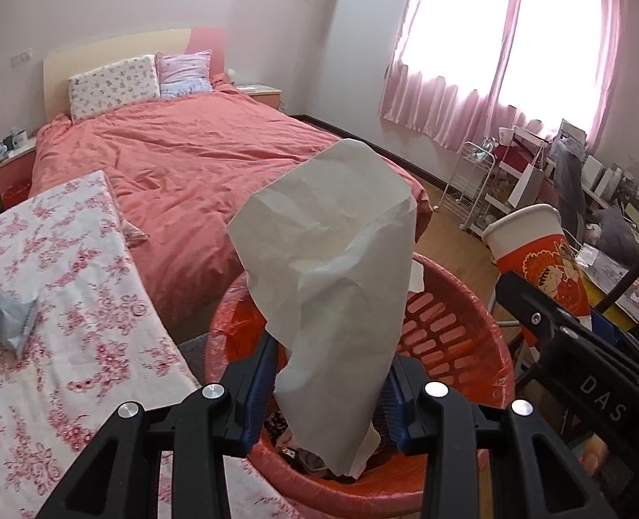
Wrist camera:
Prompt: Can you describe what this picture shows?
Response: A black gripper holds a white tissue over a red plastic bin in a bedroom with a pink-covered bed, a floral cloth, a paper cup and cluttered shelves by a curtained window.

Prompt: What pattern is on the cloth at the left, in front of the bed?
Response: Reddish-pink flowers on white

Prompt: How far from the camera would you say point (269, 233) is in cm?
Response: 10.3 centimetres

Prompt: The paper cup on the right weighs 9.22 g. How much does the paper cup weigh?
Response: The paper cup weighs 9.22 g.

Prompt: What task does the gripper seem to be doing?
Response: It seems to be dropping a used white tissue into a red waste bin.

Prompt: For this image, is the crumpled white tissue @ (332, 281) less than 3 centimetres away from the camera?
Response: nope

